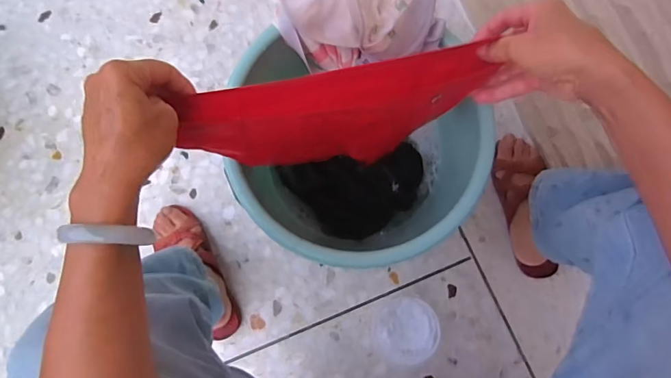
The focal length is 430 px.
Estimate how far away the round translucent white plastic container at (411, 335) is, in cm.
74.7
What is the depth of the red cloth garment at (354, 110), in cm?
46.5
